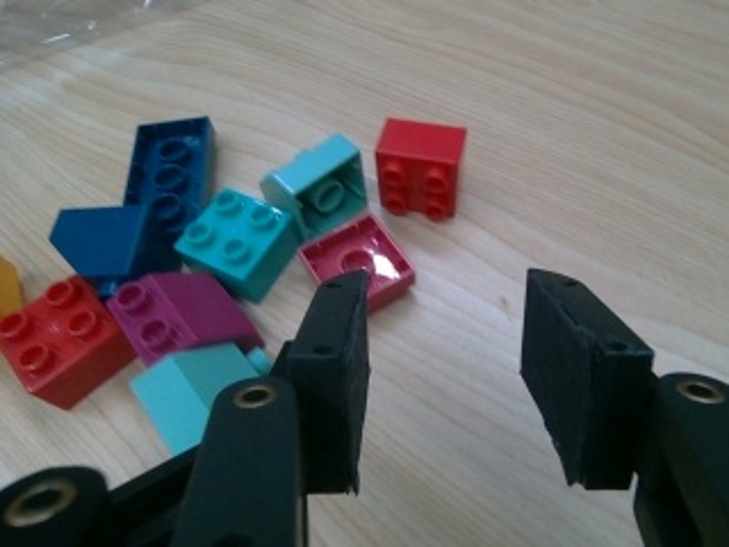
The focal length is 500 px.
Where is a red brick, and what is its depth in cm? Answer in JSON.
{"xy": [422, 167], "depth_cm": 18.1}
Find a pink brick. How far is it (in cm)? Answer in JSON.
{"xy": [361, 258], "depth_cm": 18.3}
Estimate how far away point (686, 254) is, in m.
0.190
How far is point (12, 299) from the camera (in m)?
0.175
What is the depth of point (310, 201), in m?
0.188
